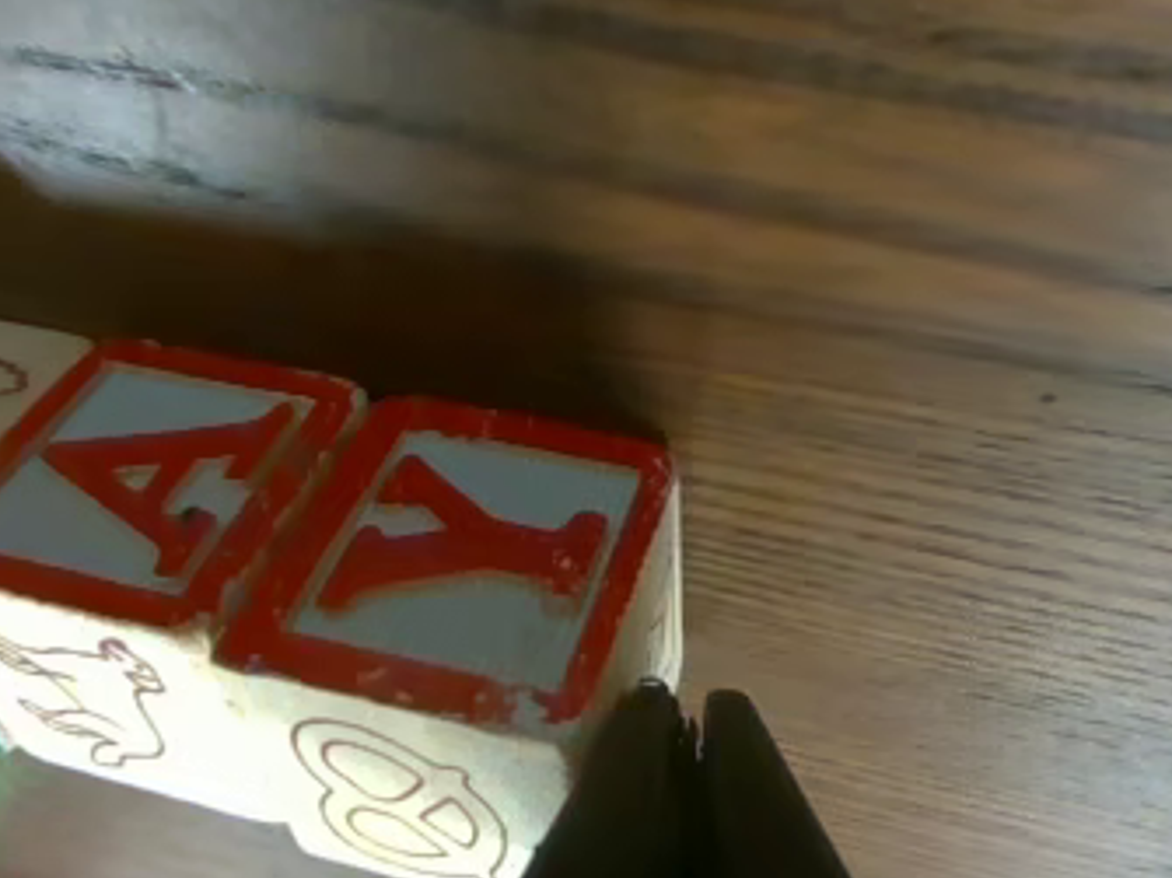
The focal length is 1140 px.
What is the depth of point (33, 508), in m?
0.095
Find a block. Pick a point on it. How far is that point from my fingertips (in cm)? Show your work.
Where the fingertips would meet: at (680, 745), depth: about 9.5 cm
Block: at (456, 617), depth: about 8.9 cm
Ahead = object depth - fingertip depth = 8.9 - 9.5 = -0.6 cm
Right of the fingertips: about -1.8 cm
Down from the fingertips: about -1.2 cm
Distance = sqrt(ahead^2 + right^2 + down^2) = sqrt((-0.6)^2 + (-1.8)^2 + (-1.2)^2) = 2.2 cm
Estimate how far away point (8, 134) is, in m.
0.098
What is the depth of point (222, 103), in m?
0.090
